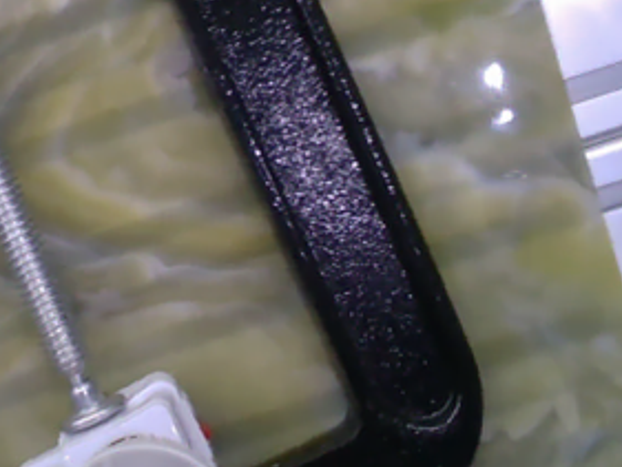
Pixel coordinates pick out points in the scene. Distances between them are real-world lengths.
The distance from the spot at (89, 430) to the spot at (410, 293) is 126 millimetres.
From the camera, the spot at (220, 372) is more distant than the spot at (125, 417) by 79 millimetres.
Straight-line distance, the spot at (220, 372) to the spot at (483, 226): 106 millimetres.
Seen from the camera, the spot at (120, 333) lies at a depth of 349 millimetres.
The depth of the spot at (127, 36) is 344 millimetres.
